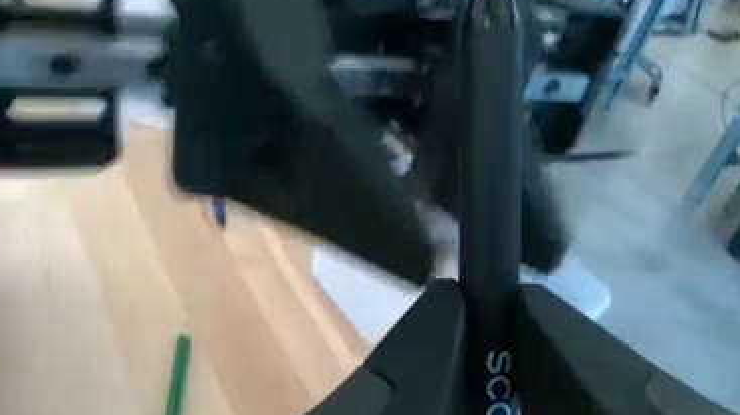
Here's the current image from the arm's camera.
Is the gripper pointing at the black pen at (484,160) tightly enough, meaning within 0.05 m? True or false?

True

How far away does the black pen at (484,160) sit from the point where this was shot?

About 0.102 m

